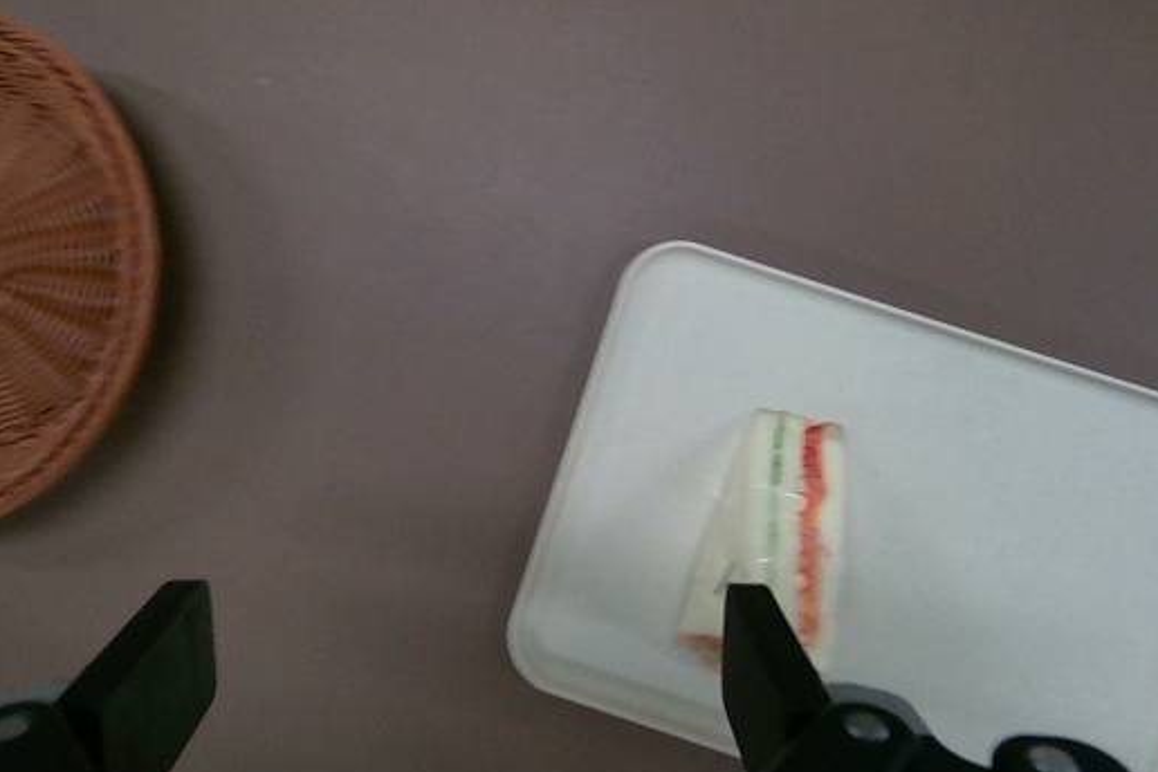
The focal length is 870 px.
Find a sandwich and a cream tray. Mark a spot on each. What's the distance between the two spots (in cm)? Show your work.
Sandwich: at (786, 530), depth ≈ 48.3 cm
Cream tray: at (1028, 483), depth ≈ 48.1 cm
Difference across the image ≈ 13.7 cm
Depth difference = 48.3 − 48.1 = 0.2 cm
Straight-line distance = √(difference across the image² + depth difference²) = √(13.7² + 0.2²) = 13.7 cm
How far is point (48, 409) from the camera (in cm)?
50.4
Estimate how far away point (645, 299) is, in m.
0.496
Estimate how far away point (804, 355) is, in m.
0.490
